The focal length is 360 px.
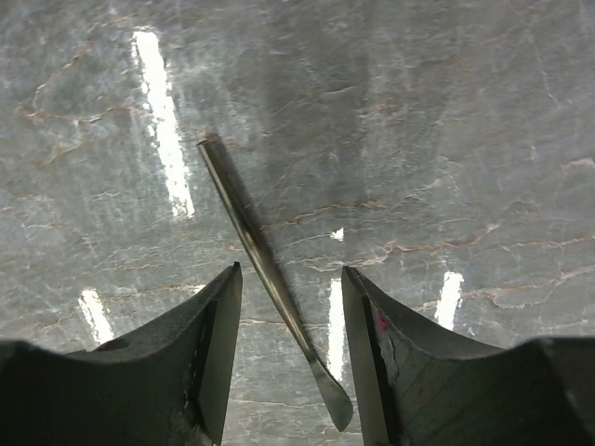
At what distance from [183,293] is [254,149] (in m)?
0.085

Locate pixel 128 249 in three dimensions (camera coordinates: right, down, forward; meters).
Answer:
(-0.078, 0.012, 0.168)

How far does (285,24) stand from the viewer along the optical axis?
0.122 meters

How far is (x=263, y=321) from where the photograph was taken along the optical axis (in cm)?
19.4

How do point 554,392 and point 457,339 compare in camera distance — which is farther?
point 457,339

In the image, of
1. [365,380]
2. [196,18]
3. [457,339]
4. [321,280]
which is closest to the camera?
[457,339]

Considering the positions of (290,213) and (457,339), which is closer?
(457,339)

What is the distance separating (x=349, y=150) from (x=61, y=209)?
0.126m

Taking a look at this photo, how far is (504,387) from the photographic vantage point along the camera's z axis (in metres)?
0.040

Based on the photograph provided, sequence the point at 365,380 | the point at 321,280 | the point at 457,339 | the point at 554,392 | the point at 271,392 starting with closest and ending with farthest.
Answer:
the point at 554,392, the point at 457,339, the point at 365,380, the point at 321,280, the point at 271,392

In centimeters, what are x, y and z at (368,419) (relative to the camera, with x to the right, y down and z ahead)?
(1.9, 5.2, 9.5)

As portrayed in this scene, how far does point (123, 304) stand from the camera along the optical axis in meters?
0.186

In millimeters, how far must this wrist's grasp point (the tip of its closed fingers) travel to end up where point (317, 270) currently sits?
31

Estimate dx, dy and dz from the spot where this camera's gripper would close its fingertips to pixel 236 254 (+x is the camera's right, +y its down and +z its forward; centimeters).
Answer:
(-2.6, -0.7, 2.2)

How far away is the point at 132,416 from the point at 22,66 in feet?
0.436

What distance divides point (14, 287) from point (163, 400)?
167mm

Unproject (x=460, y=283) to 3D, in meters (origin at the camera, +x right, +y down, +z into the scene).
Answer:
(0.083, 0.030, 0.183)

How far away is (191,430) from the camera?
3.01 inches

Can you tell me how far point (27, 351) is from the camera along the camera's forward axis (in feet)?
0.114

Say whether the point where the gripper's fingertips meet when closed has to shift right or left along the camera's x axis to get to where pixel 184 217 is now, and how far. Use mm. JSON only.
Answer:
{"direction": "left", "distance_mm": 47}

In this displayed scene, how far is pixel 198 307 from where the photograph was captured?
0.098m

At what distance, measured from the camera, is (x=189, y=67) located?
0.422ft

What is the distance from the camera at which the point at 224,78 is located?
0.429 ft

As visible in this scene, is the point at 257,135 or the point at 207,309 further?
the point at 257,135

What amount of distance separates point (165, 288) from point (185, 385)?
0.117 m

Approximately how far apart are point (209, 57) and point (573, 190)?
0.161m

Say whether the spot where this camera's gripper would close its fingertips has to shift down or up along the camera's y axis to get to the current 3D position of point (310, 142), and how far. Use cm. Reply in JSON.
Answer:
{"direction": "up", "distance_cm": 5.3}
